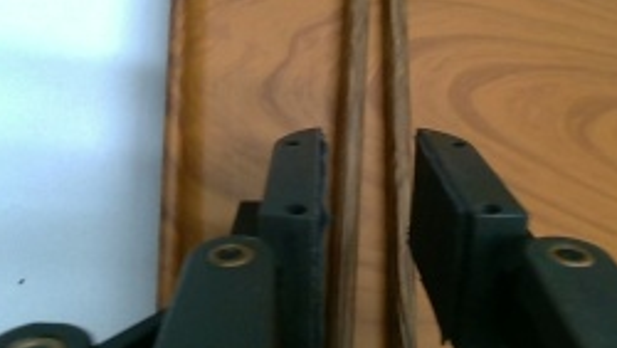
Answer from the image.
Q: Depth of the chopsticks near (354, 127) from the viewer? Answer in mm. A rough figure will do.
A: 133 mm
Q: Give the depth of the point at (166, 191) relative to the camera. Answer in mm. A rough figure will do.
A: 105 mm
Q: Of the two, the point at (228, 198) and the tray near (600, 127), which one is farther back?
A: The tray near (600, 127)
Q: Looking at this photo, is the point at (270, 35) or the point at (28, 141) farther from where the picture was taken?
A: The point at (270, 35)
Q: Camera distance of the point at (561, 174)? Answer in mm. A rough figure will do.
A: 160 mm
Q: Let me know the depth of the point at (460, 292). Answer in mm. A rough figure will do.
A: 77 mm
